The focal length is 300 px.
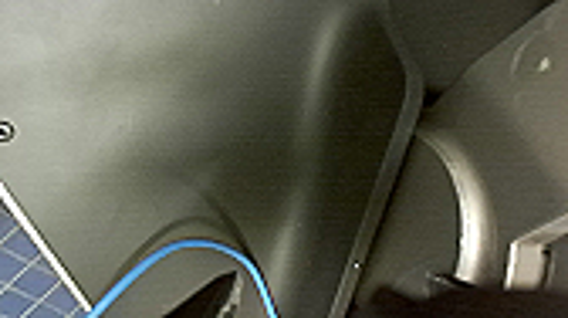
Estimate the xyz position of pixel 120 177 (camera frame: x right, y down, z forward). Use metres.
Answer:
(-0.080, 0.005, 0.151)

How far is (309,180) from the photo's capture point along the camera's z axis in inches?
6.89

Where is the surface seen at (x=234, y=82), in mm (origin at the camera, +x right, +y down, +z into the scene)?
(-23, -44, 158)

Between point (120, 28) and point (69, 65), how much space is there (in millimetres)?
28

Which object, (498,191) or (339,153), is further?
(339,153)

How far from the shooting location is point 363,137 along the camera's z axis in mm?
156

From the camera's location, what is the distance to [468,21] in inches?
9.00

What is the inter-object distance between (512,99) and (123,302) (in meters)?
0.21

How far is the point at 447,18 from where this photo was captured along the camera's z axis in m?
0.22

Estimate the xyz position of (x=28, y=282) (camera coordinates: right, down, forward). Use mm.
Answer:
(-396, 183, 475)

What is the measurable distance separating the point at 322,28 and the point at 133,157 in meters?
0.12

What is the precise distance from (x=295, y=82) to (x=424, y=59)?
118 millimetres

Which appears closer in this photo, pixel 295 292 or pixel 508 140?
pixel 508 140

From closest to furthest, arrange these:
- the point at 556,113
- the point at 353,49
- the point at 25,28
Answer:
1. the point at 556,113
2. the point at 25,28
3. the point at 353,49

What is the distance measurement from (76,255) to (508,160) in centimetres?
20.0

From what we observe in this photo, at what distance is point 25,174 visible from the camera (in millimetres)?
138

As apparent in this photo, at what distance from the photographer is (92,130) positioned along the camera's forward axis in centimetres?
14.3

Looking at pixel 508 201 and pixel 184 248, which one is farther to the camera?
pixel 184 248

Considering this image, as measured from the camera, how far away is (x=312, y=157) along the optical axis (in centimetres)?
17.3

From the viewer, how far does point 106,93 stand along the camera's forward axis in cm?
14.2

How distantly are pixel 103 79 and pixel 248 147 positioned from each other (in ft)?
0.25

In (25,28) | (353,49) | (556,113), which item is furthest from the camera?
(353,49)

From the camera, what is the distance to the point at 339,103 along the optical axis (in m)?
0.16
